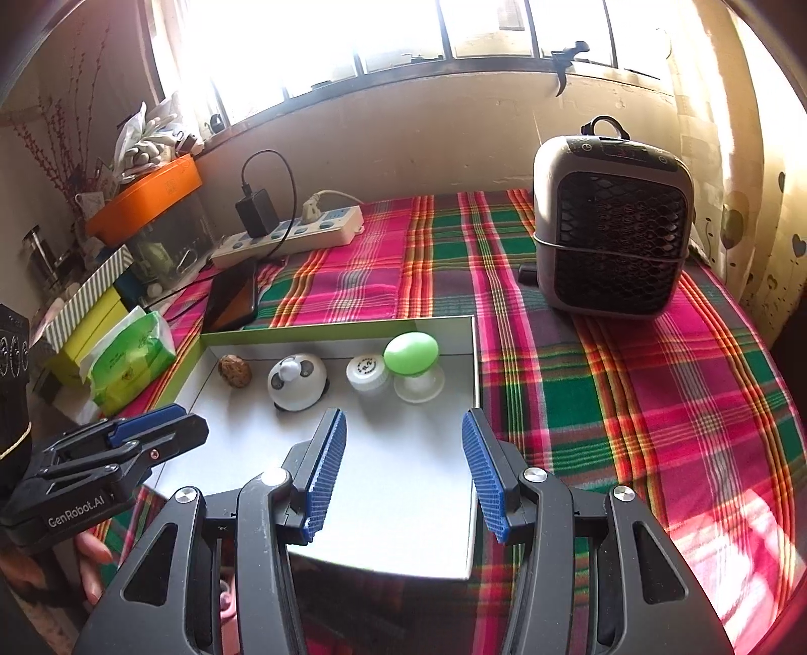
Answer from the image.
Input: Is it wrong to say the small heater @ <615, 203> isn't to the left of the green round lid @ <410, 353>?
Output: no
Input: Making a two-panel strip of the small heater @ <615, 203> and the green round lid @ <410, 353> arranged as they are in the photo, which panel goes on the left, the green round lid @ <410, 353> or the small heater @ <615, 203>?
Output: the green round lid
